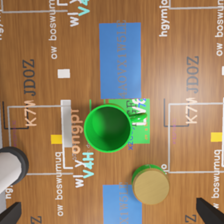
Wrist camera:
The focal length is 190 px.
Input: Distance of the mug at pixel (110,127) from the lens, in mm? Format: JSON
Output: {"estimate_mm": 451}
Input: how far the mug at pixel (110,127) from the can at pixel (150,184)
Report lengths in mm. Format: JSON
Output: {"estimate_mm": 154}
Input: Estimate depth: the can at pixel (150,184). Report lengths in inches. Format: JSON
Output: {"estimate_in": 16.8}
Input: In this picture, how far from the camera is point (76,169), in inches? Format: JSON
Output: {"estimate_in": 18.3}
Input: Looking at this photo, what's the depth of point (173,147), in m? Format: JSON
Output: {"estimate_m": 0.454}
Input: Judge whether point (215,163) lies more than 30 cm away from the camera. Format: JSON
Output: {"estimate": true}
